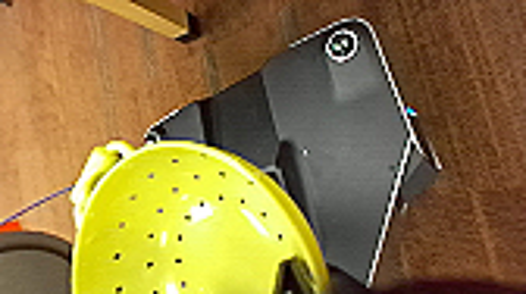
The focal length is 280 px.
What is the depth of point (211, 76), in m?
1.007
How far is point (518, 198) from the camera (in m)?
0.604
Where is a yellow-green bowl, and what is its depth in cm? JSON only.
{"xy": [189, 226], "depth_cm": 17.5}
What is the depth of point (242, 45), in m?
0.936
